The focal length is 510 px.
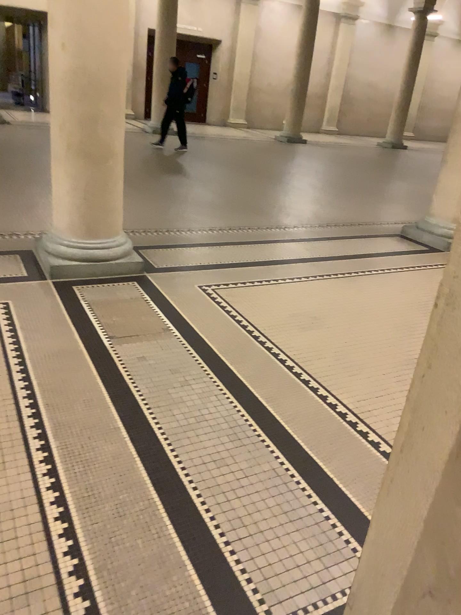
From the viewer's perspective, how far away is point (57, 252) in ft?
12.8

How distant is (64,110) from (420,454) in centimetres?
344

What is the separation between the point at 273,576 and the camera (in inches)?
66.9

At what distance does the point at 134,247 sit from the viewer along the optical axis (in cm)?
460

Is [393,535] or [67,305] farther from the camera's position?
[67,305]

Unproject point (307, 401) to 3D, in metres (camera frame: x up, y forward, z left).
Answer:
(-0.53, 2.70, -0.41)

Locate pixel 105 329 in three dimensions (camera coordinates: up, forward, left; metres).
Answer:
(-0.18, 3.17, 0.77)

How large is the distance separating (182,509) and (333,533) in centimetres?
57

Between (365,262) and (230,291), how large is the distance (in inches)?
63.9

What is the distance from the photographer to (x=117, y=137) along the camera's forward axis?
3.76m

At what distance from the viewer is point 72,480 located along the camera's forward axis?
6.51ft

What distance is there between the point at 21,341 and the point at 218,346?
114cm

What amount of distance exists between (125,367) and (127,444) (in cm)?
64

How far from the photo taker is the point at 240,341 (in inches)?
128

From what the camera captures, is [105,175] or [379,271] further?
[379,271]

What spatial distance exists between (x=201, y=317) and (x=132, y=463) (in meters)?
1.51

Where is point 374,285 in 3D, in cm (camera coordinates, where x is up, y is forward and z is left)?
(13, 441, -125)

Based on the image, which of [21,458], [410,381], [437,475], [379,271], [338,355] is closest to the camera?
[437,475]

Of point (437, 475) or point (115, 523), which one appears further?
point (115, 523)

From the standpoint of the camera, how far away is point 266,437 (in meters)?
2.38

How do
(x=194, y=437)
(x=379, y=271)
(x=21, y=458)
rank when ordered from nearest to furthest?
(x=21, y=458) → (x=194, y=437) → (x=379, y=271)

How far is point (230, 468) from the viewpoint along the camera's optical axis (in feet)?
7.10

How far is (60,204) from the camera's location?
12.8 feet
